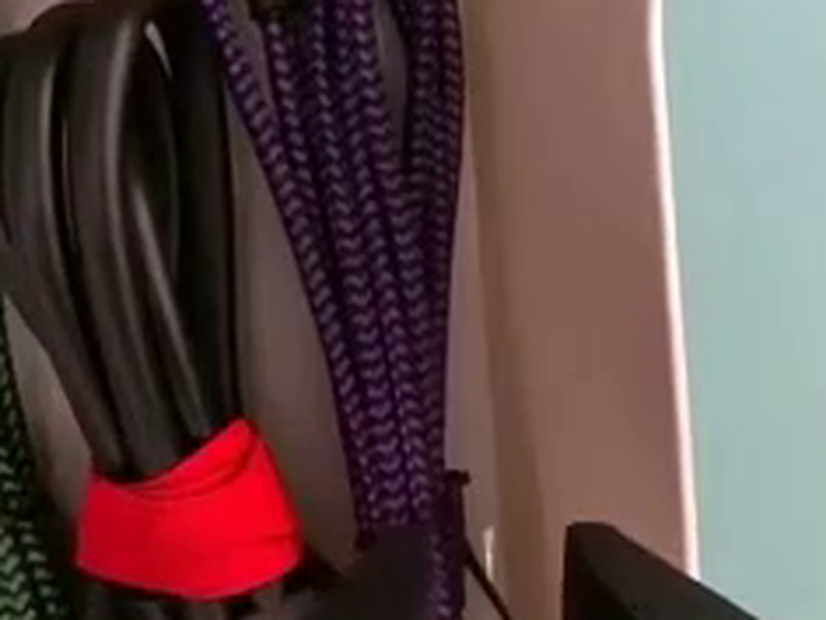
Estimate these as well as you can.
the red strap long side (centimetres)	3
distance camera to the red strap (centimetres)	14
